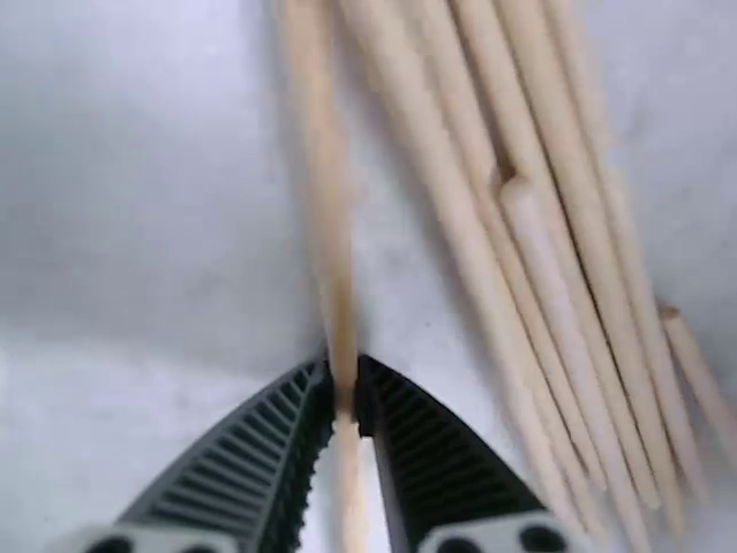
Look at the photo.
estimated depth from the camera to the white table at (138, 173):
91 mm
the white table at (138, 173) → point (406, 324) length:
70 mm
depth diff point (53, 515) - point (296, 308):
33 mm
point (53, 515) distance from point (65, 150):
121 mm
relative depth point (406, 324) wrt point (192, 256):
27 mm
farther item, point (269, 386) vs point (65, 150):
Point (269, 386)
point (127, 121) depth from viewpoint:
85 mm
